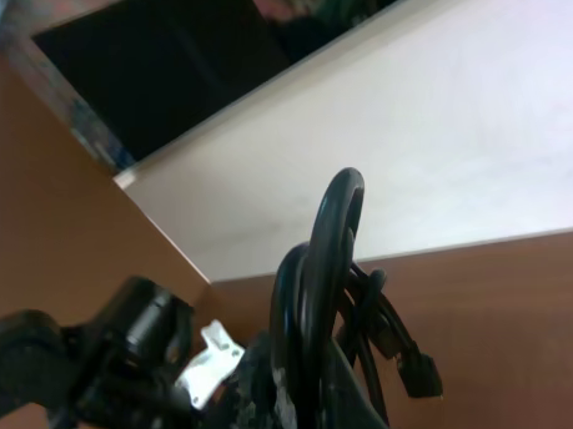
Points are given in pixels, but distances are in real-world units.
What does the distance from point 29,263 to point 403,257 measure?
787 millimetres

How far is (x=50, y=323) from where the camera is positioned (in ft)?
1.084

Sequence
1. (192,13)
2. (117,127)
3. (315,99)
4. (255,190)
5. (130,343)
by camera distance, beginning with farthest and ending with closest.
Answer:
1. (117,127)
2. (192,13)
3. (255,190)
4. (315,99)
5. (130,343)

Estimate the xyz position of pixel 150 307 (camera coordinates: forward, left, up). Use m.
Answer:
(0.351, 0.115, -0.079)

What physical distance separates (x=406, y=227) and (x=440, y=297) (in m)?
0.146

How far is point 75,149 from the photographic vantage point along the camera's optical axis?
1.011 metres

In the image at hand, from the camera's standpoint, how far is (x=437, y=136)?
1.902 feet

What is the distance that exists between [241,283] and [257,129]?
1.576ft

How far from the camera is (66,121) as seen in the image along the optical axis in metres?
1.030

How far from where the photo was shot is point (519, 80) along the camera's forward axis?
1.575ft

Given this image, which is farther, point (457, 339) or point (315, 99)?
point (315, 99)

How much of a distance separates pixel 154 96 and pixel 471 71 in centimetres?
75.7

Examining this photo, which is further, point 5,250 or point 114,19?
point 114,19

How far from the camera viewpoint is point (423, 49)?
0.513 m

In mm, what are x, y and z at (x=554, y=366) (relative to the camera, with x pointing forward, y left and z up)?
(438, -301, -170)

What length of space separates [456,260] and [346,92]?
329 mm

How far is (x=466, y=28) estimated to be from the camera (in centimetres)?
47.4

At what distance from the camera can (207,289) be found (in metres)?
1.169

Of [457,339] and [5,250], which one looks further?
[5,250]

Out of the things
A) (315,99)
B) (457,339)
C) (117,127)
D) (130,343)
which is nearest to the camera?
(130,343)

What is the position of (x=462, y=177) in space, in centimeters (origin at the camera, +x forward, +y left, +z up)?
(60.2, -26.8, 5.6)

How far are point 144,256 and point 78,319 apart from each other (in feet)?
0.715

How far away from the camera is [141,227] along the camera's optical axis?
3.599ft
